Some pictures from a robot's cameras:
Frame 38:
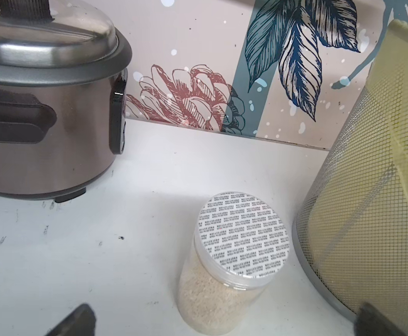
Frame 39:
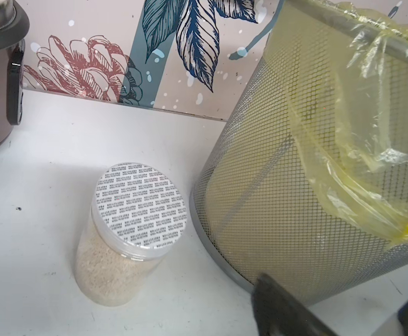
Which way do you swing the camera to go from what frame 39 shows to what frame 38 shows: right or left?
left
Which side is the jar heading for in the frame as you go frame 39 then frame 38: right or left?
right
